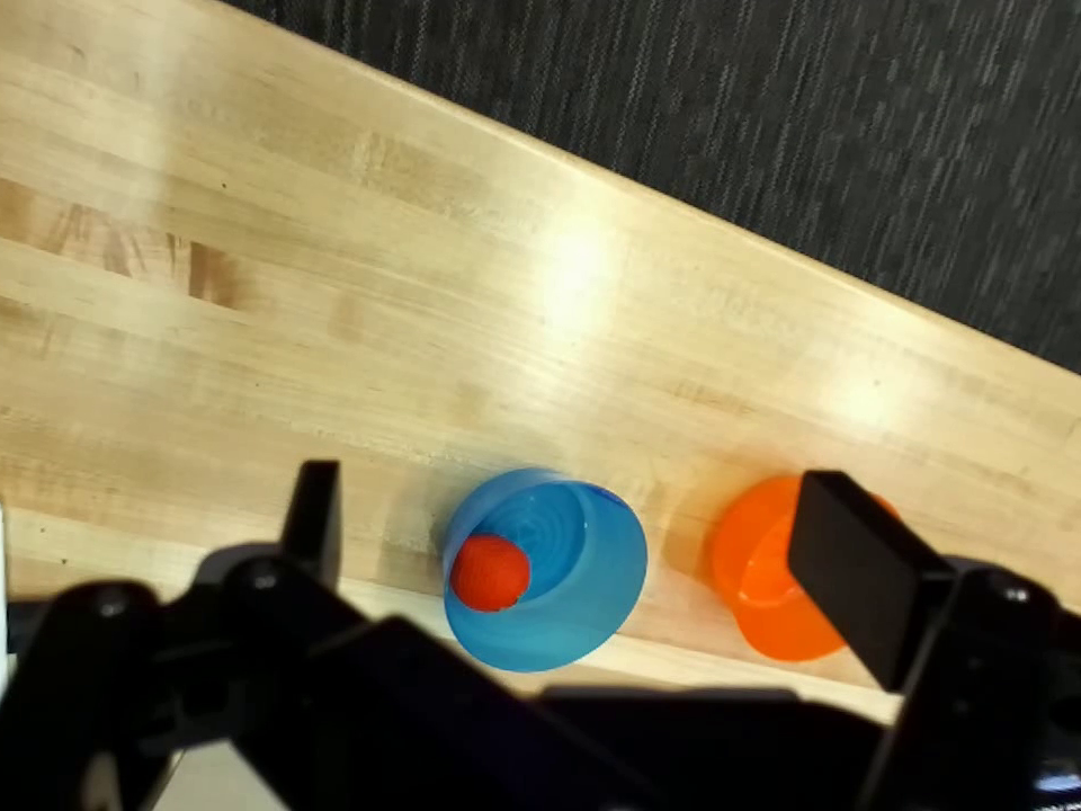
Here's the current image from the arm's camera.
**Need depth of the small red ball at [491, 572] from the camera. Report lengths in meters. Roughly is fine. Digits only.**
0.45

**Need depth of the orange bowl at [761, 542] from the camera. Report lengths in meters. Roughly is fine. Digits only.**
0.51

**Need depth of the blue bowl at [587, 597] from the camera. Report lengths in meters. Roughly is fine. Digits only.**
0.50

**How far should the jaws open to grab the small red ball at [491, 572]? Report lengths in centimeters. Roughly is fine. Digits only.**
4

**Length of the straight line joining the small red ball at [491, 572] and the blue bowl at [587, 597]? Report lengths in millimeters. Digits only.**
85

